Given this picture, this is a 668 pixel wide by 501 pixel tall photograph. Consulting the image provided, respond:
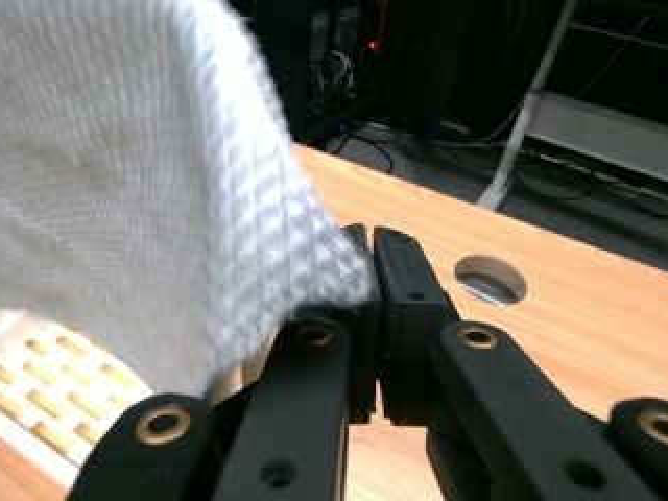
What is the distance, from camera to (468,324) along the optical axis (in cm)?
7.5

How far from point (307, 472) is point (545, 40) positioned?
184.8cm

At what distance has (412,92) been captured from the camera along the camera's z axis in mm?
1637

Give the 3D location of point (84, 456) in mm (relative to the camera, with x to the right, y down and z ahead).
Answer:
(-104, 86, 187)

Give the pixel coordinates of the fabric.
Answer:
[99,178]

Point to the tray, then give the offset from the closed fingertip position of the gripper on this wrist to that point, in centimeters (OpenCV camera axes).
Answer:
[46,385], offset (-14.2, 5.6, 9.7)

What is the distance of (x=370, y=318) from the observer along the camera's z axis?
81 millimetres

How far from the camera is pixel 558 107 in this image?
1.363m

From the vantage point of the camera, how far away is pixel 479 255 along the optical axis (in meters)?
0.331

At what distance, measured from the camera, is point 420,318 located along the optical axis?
77 millimetres

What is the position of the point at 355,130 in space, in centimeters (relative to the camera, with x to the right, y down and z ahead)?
(9.3, -50.4, 190.6)

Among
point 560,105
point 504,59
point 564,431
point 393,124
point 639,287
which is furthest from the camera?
point 393,124

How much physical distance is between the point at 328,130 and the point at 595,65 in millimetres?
920

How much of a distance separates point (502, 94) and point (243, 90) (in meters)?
1.868

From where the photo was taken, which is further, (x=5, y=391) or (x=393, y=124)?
(x=393, y=124)

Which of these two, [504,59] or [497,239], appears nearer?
[497,239]

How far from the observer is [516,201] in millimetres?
1602

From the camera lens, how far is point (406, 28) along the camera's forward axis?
169.7cm
